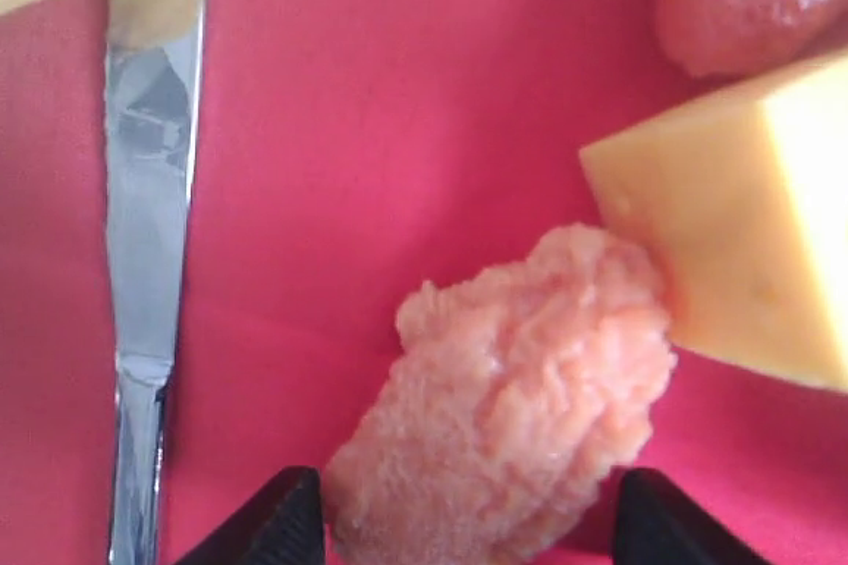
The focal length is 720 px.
- jaws-to-orange crumbed morsel at (x=533, y=370) translation: 0.3 inches right, then 1.3 inches up, then 0.4 inches back
- left or right from the fingertips to the red cloth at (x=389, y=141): Left
- TCP approach offset of the red cloth: 0.9 inches
- lateral correction for the cheese wedge at (x=781, y=194): Right
